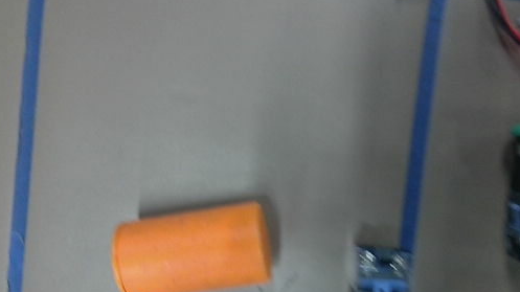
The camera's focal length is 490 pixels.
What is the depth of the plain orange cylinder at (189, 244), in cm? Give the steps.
Physical size ~ 4.4 cm
Endpoints: (184, 213), (197, 291)
Size in the image = sqrt((197 - 184)**2 + (291 - 213)**2) = 79 px
Depth = focal length * physical size / size in the image = 490 * 4.4 / 79 = 27.3 cm
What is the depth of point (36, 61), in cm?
29.6
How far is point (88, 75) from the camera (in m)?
0.296
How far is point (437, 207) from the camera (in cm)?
29.6
